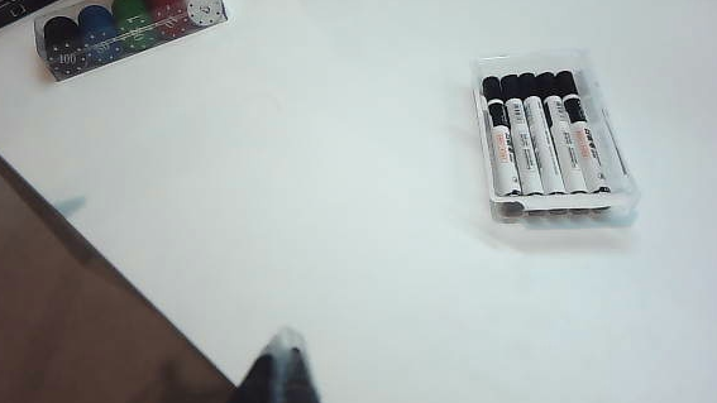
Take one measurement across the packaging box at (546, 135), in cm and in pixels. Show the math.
Real span ≈ 10.1 cm
Edge pixels: (482, 146), (610, 125)
Apparent span = √((610 − 482)² + (146 − 125)²) = 130 px
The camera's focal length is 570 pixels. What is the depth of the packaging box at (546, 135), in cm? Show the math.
Distance = focal length × real span / apparent span = 570 × 10.1 / 130 = 44.3 cm
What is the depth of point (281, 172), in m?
0.506
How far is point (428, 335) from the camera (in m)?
0.388
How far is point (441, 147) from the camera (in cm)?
50.0
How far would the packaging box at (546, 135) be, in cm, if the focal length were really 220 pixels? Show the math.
Distance = focal length × real span / apparent span = 220 × 10.1 / 130 = 17.1 cm
